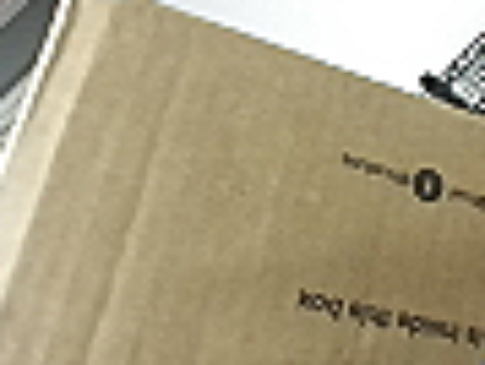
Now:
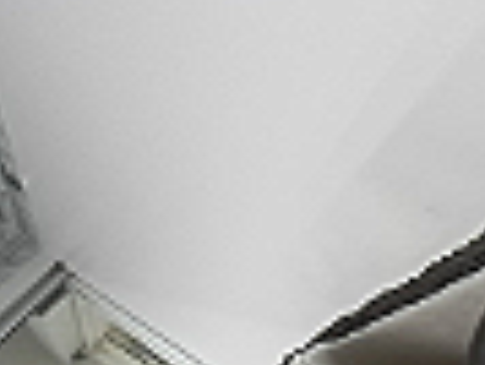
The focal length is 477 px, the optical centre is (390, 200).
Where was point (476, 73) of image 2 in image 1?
out of view
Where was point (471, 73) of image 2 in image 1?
out of view
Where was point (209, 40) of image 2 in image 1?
out of view
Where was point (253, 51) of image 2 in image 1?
out of view
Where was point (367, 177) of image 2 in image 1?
out of view
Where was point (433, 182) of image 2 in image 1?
out of view
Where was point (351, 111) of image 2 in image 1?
out of view
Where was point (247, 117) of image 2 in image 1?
out of view
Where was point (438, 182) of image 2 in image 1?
out of view
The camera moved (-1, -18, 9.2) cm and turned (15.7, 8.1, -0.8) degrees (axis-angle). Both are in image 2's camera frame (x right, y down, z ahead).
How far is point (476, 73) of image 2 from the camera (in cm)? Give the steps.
Match in image 1: out of view, so can't triangulate
Depth ~ 36.8 cm
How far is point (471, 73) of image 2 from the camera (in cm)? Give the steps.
Match in image 1: out of view, so can't triangulate
Depth ~ 37.0 cm
